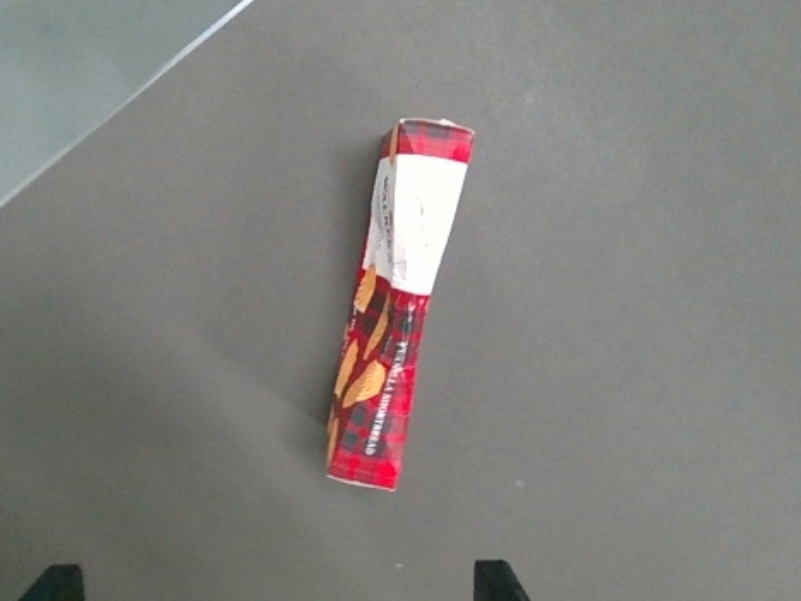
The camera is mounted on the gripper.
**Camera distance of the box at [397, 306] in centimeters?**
36.6 cm

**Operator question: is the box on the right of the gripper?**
yes

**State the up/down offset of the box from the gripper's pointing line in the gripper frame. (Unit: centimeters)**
up: 4.5 cm

